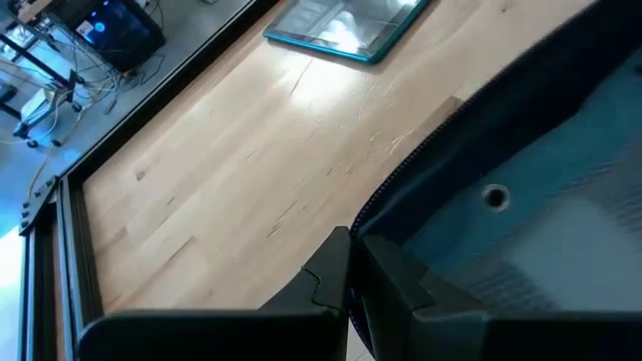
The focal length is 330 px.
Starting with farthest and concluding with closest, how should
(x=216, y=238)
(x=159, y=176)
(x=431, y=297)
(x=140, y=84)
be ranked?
(x=140, y=84) > (x=159, y=176) > (x=216, y=238) > (x=431, y=297)

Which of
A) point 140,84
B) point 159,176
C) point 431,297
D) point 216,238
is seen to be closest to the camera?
point 431,297

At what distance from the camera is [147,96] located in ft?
1.493

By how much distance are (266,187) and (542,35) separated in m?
0.252

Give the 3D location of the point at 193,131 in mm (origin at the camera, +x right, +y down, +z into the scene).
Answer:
(-157, -63, 389)

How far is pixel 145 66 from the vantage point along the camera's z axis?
2.709 metres

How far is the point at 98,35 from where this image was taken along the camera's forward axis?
2.571 metres

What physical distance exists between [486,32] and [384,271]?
0.902ft

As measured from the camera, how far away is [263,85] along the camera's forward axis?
37.3 centimetres

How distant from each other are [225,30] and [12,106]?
12.665 ft

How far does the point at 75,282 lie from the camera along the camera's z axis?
32.1cm

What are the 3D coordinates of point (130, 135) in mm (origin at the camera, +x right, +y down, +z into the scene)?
(-269, -67, 450)

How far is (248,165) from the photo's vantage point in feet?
1.040

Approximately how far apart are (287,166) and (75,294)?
0.797 feet

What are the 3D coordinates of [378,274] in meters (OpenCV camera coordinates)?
(0.013, 0.021, 0.075)

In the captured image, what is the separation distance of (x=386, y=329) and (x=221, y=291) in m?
0.218

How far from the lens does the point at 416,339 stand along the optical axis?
56mm

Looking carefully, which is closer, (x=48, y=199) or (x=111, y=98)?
(x=48, y=199)

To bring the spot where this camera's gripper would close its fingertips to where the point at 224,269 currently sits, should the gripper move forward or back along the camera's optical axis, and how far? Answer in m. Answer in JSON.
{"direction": "forward", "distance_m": 0.159}

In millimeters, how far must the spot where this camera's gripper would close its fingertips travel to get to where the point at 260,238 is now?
172

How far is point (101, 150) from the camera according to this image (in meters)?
0.441

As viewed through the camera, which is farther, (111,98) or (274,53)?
(111,98)

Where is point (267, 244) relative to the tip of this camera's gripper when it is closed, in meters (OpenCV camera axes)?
(-0.056, 0.029, 0.153)

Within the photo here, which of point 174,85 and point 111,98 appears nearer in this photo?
point 174,85

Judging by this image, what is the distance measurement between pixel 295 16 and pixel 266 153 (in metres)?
0.214

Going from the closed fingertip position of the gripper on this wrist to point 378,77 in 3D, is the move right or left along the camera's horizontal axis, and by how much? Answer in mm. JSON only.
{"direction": "right", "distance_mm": 40}

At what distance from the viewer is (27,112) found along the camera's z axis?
115.88 inches
